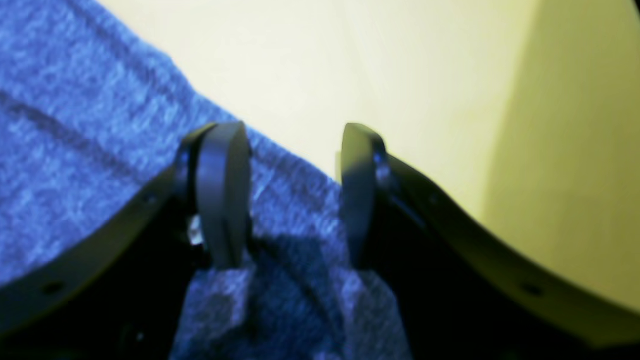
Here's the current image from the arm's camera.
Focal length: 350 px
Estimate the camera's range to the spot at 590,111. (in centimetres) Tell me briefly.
The spot at 590,111 is at a depth of 17.4 centimetres.
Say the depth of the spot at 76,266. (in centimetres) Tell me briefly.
The spot at 76,266 has a depth from the camera of 6.0 centimetres.
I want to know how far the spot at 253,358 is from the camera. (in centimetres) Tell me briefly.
Relative to the camera, the spot at 253,358 sits at a depth of 12.3 centimetres.
